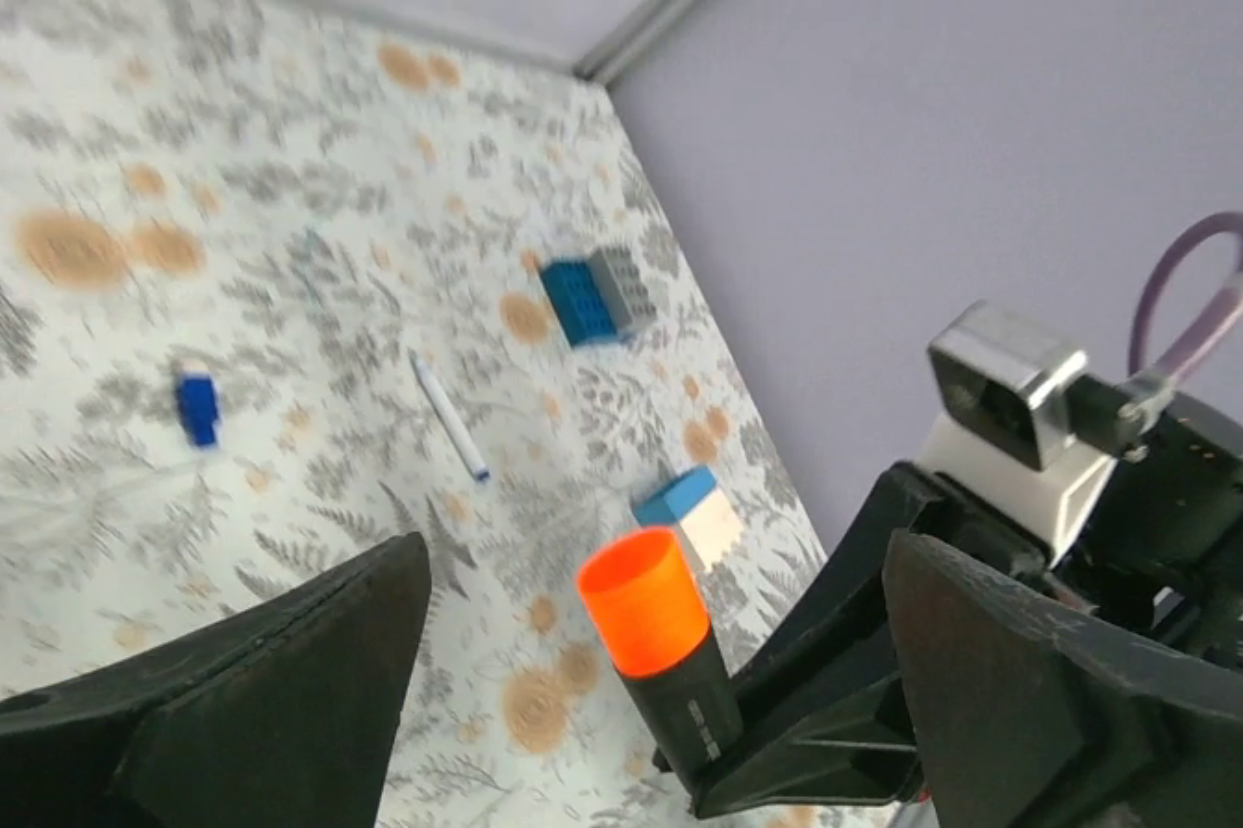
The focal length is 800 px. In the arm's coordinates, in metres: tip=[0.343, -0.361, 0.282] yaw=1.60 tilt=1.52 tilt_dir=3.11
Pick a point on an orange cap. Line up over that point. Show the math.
Orange cap: pixel (636, 578)
Going straight down, the gripper lands at: (157, 784)
Gap right in the image ≈ 0.021 m
Gap up in the image ≈ 0.012 m
Image right, in the arm's axes = (cos(yaw), sin(yaw)) = (cos(1.60), sin(1.60)) = (-0.029, 1.000)
Image up, in the arm's axes = (-sin(yaw), cos(yaw)) = (-1.000, -0.029)
Move = gap right * image right + gap up * image up = 0.021 * (-0.029, 1.000) + 0.012 * (-1.000, -0.029) = (-0.013, 0.021) m
New position = tip + move = (0.343, -0.361) + (-0.013, 0.021) = (0.330, -0.340) m
Length of the move = sqrt((-0.013)^2 + 0.021^2) = 0.025 m
Lined up already (within 0.02 m)? 0.025 >= 0.02, so no
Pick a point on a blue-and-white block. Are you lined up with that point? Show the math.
Blue-and-white block: pixel (691, 508)
Going straight down, the gripper lands at: (157, 784)
Gap right in the image ≈ 0.263 m
Gap up in the image ≈ 0.224 m
Image right, in the arm's axes = (cos(yaw), sin(yaw)) = (cos(1.60), sin(1.60)) = (-0.029, 1.000)
Image up, in the arm's axes = (-sin(yaw), cos(yaw)) = (-1.000, -0.029)
Move = gap right * image right + gap up * image up = 0.263 * (-0.029, 1.000) + 0.224 * (-1.000, -0.029) = (-0.232, 0.257) m
New position = tip + move = (0.343, -0.361) + (-0.232, 0.257) = (0.111, -0.104) m
Length of the move = sqrt((-0.232)^2 + 0.257^2) = 0.346 m
Lined up (within 0.02 m)? 0.346 >= 0.02, so no
